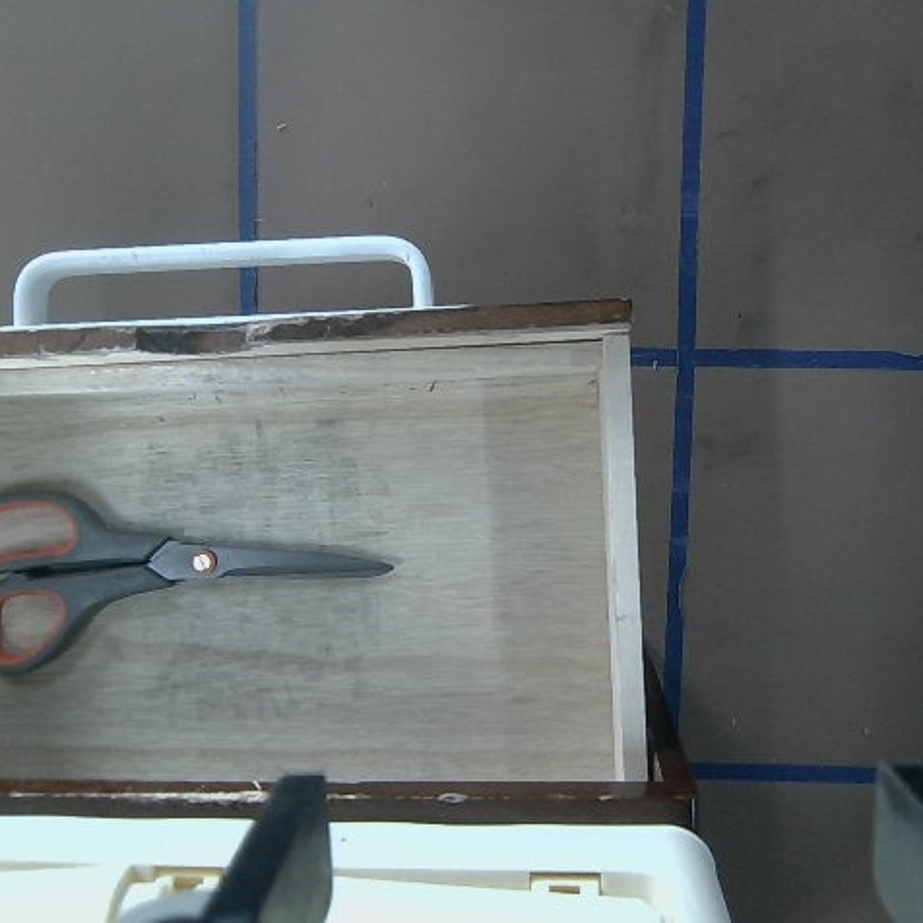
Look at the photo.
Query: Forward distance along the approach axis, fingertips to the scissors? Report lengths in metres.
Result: around 0.221 m
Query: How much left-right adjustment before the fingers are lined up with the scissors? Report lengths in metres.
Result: 0.209 m to the left
